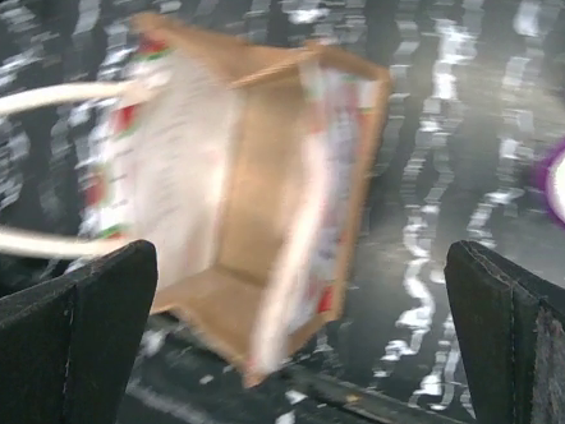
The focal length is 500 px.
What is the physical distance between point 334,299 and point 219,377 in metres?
0.154

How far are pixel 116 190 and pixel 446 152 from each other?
0.837ft

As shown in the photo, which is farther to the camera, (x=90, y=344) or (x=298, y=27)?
(x=298, y=27)

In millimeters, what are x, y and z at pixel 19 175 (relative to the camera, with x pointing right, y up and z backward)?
(-281, 40, -563)

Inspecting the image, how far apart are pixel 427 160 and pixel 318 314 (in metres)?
0.154

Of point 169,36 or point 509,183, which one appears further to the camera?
point 509,183

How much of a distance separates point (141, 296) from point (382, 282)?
0.323 meters

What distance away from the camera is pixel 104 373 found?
0.117 meters

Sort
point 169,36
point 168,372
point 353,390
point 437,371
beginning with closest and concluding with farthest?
point 169,36, point 437,371, point 353,390, point 168,372

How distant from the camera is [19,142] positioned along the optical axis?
0.557 meters

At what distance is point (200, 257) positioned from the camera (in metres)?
0.458

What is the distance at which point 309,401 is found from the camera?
48.0 cm

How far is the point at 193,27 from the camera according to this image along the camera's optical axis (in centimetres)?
46.6

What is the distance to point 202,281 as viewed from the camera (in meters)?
0.409

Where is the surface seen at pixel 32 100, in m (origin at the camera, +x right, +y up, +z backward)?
(-0.142, 0.064, -0.296)

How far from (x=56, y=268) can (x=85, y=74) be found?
208 millimetres

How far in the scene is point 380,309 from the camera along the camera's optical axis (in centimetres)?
43.9

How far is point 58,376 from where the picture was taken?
9.7 centimetres

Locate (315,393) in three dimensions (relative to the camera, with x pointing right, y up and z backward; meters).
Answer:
(0.031, -0.171, -0.477)

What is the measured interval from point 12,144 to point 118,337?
1.684ft

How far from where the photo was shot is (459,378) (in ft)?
1.386

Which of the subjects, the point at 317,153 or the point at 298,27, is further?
the point at 298,27

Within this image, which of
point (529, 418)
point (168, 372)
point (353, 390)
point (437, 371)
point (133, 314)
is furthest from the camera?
point (168, 372)
